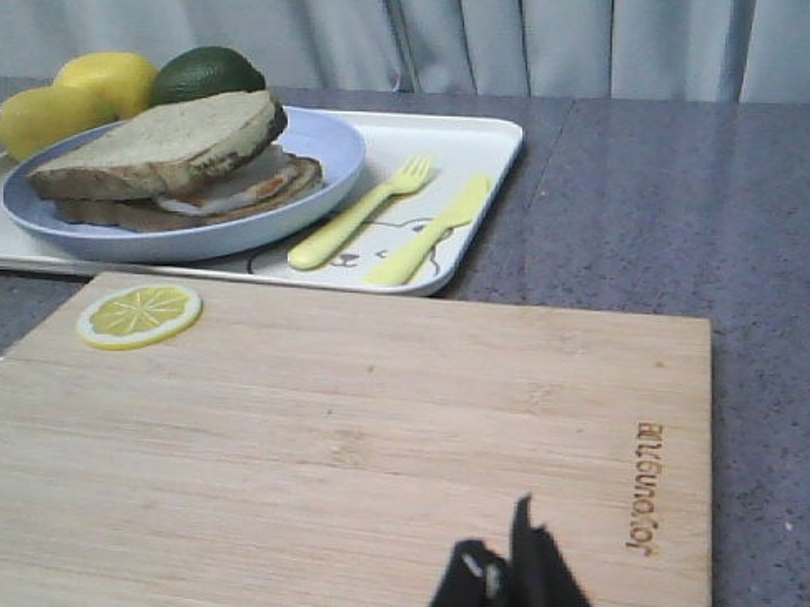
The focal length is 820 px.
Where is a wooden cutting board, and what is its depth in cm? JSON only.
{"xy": [217, 518], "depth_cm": 30.3}
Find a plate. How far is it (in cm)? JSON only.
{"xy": [316, 135], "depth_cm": 61.8}
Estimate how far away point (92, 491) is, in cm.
31.8
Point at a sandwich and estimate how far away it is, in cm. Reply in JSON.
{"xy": [193, 162], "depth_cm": 45.9}
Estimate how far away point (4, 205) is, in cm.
48.5
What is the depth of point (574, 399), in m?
0.349
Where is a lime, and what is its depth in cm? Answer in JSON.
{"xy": [208, 70], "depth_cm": 61.7}
